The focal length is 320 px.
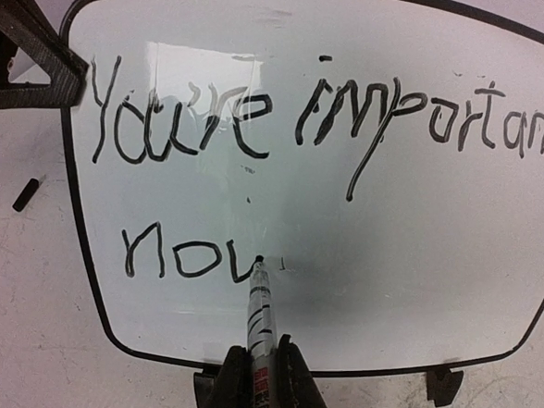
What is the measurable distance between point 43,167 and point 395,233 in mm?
382

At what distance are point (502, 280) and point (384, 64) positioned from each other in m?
0.137

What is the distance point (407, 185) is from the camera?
0.435 feet

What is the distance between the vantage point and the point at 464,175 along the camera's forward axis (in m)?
0.129

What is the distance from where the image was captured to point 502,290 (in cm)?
14.9

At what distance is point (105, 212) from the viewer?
0.476ft

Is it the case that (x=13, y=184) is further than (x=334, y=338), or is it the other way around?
(x=13, y=184)

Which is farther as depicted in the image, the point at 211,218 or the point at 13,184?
the point at 13,184

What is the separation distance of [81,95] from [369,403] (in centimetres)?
25.3

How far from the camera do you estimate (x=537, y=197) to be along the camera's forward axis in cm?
12.9

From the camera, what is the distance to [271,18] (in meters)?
0.112

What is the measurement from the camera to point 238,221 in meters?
0.142

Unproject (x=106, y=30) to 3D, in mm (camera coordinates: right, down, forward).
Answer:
(-73, -77, 113)

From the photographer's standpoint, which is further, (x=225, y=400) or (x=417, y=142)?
(x=417, y=142)

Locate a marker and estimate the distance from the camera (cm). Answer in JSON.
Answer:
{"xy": [260, 314], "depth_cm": 10.6}

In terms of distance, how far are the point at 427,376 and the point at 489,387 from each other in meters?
0.064

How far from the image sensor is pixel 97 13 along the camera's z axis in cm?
10.9

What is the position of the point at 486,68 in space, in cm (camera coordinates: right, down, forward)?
(9.7, -6.0, 11.2)
